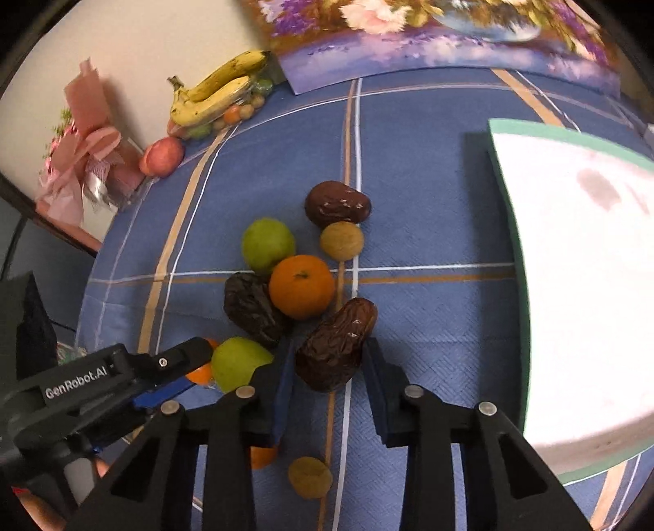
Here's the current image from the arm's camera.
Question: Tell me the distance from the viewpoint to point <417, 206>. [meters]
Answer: 0.159 meters

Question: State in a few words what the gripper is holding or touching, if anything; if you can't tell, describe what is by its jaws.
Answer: Not clear; fruit lies around its jaws

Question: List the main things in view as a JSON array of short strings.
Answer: ["robot gripper", "blue checked tablecloth", "white tray with green rim", "dark wrinkled dates", "green fruits", "orange fruits", "small brownish-yellow round fruits", "bananas", "red fruit", "pink bouquet with a bow", "floral picture"]

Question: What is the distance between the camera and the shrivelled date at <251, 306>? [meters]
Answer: 0.151 meters

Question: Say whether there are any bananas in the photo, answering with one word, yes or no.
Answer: Yes

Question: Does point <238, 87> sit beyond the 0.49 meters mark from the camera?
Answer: No

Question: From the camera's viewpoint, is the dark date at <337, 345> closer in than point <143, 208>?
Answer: Yes

